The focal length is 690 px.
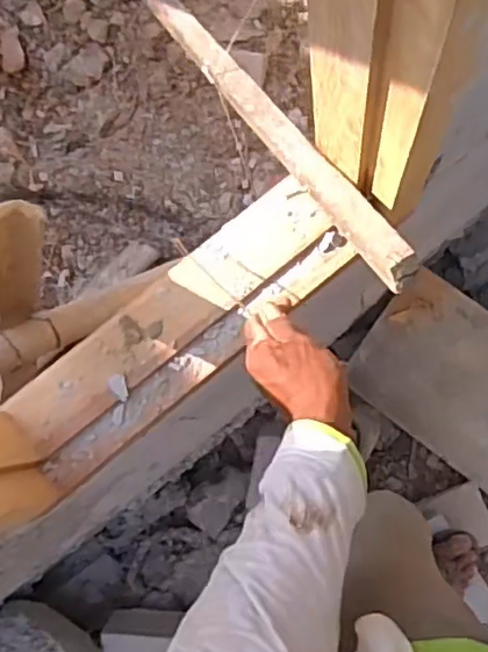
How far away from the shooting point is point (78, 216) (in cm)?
151.2

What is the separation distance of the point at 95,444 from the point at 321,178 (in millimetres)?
331

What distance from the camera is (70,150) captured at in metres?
1.526

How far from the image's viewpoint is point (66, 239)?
1.524 m

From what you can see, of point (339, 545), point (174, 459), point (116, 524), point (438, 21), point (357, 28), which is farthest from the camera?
point (116, 524)

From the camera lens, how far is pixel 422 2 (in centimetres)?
30.6

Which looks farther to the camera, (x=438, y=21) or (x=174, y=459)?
(x=174, y=459)

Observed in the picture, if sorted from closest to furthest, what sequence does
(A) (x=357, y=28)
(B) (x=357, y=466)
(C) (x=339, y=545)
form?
(A) (x=357, y=28) → (C) (x=339, y=545) → (B) (x=357, y=466)

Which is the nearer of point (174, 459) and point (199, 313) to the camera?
point (199, 313)

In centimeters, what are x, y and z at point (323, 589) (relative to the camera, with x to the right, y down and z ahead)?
(4.9, 15.8, 41.8)

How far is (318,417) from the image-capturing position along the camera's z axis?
515 mm

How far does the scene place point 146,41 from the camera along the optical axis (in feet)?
4.906

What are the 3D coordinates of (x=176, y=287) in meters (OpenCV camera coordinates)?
(-0.064, -0.038, 0.689)

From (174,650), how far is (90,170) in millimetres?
1270

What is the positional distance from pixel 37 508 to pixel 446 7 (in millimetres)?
548

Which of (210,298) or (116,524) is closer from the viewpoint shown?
(210,298)

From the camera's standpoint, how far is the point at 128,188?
4.981ft

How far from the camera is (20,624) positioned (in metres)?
1.300

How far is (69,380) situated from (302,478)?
0.305 meters

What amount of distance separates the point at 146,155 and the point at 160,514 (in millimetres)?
759

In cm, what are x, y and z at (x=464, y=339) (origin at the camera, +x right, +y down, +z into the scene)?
(43.5, 2.7, 132.5)

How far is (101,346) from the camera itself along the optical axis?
0.688 meters

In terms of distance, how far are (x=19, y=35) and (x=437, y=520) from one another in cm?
137.9
